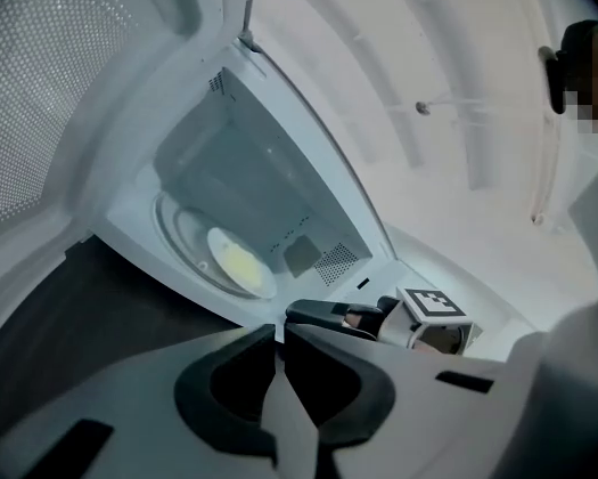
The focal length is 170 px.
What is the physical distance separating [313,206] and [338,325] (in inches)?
11.75

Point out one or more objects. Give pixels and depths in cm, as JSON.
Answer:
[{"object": "round turntable", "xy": [189, 243], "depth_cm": 21.3}]

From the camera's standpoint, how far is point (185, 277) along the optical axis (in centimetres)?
17.6

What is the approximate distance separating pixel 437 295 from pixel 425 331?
0.235ft

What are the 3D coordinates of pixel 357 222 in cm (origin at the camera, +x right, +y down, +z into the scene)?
(7.4, -2.1, 21.4)

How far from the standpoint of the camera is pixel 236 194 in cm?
37.5

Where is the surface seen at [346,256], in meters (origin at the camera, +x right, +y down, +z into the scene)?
(0.081, 0.028, 0.289)

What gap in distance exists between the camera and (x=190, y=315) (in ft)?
0.621

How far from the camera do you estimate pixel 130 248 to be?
13.8 centimetres

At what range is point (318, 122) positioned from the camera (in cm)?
14.5

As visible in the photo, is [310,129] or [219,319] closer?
[310,129]

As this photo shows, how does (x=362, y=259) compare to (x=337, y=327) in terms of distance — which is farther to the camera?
(x=362, y=259)

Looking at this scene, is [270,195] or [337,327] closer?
[337,327]

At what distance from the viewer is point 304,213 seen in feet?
1.457

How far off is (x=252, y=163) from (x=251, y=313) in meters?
0.309

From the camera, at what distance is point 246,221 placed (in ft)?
1.340

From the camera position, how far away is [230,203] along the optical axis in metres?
0.377

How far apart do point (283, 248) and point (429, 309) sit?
334mm
